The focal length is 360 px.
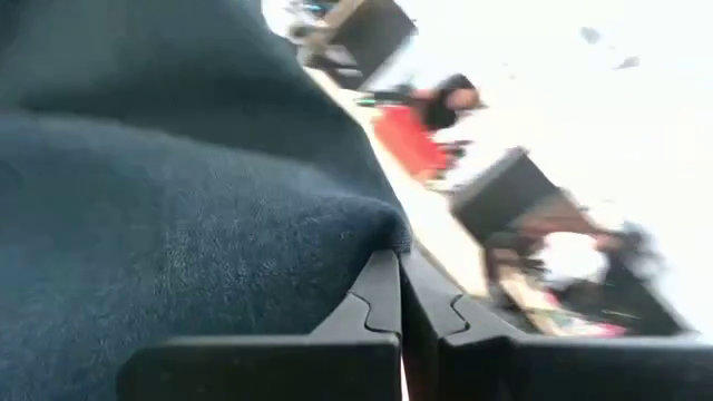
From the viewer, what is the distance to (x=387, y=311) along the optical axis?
0.066 meters

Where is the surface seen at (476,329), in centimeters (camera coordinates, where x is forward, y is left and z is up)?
(5.9, -2.0, -2.1)

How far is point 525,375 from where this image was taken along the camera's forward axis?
0.036m

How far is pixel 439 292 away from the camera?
7.3cm

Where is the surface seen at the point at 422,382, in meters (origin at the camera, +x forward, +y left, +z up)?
(0.073, -0.014, -0.037)

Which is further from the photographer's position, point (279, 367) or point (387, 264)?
point (387, 264)

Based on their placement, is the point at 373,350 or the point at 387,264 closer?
the point at 373,350

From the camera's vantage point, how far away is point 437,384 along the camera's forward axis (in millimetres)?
64

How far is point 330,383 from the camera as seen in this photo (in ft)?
0.114

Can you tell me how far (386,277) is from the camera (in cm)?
8.0

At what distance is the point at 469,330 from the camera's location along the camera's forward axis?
59mm

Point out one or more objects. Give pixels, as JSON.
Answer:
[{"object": "trousers", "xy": [373, 227]}]

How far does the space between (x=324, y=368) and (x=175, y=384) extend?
0.60 inches

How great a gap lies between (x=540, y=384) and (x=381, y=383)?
0.016m

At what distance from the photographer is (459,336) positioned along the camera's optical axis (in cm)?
5.7
